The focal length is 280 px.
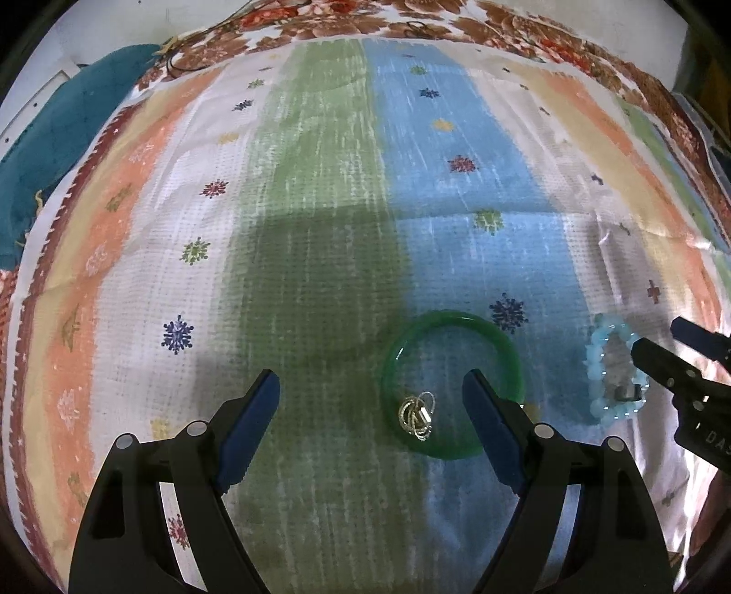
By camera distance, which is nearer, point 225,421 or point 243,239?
point 225,421

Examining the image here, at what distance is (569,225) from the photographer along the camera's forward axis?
0.507 feet

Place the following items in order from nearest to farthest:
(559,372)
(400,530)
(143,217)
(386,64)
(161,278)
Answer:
(400,530)
(559,372)
(161,278)
(143,217)
(386,64)

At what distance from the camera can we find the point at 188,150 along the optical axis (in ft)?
0.63

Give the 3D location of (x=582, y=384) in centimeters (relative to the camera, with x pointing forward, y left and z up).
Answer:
(12.0, -11.9, -4.6)

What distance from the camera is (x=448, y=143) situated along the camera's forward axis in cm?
18.7

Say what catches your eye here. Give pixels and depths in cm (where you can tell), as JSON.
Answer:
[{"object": "teal cloth", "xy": [59, 151]}, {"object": "striped cloth", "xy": [319, 205], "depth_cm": 16.5}, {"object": "green bangle", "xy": [452, 384]}]

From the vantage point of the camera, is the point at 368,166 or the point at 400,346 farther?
the point at 368,166

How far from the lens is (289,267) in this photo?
14.9 centimetres

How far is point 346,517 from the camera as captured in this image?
0.322ft

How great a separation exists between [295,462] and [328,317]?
72 millimetres

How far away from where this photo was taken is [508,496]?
101 millimetres

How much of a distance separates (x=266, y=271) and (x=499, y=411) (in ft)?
0.43

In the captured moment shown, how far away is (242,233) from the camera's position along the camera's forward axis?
15.8 centimetres

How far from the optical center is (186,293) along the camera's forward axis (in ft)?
0.46

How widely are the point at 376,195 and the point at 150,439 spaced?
0.649ft

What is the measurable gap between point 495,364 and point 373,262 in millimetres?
84

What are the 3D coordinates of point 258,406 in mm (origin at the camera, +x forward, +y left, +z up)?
(90, 40, -38)
